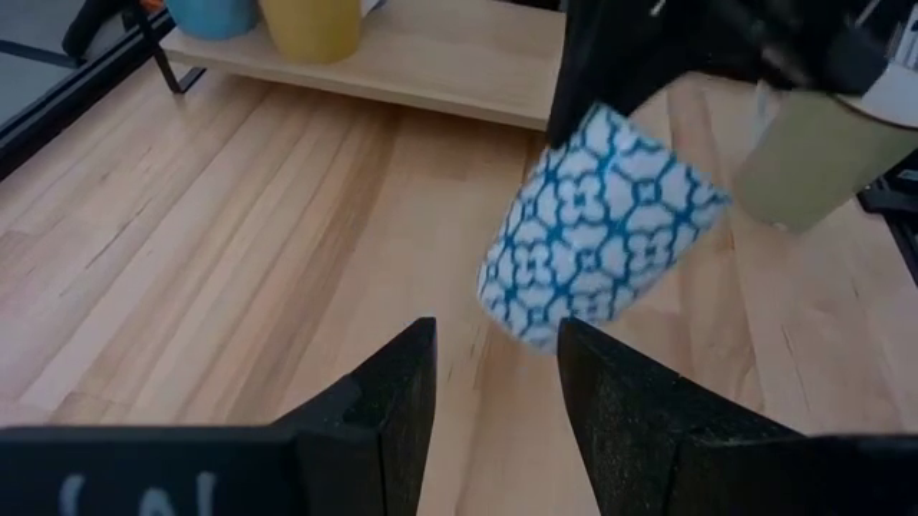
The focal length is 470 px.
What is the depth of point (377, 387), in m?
0.071
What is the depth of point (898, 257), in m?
0.397
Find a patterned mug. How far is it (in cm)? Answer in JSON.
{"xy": [613, 208], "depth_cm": 18.7}
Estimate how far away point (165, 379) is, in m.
0.274
